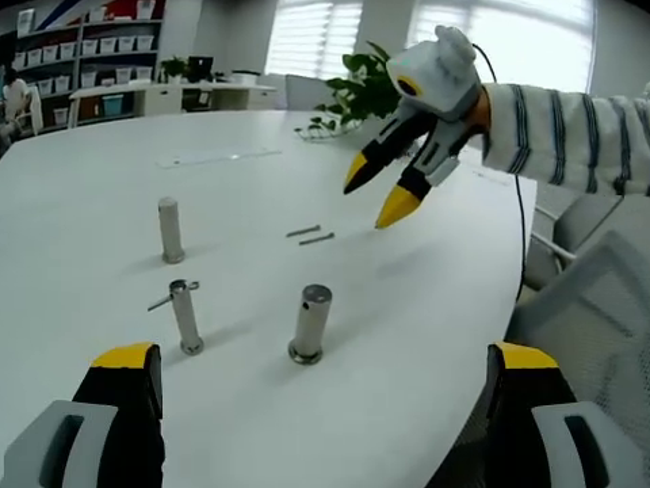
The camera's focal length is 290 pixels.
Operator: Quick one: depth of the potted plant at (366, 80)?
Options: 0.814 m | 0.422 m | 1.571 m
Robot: 0.814 m
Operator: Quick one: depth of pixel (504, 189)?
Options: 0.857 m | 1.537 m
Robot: 0.857 m
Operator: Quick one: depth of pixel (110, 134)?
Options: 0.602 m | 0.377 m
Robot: 0.602 m
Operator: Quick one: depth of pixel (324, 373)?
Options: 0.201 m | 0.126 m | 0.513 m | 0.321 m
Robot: 0.201 m
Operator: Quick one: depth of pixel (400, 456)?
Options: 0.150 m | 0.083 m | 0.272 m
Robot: 0.150 m
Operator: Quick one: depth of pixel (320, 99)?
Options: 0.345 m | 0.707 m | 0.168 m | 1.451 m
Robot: 1.451 m
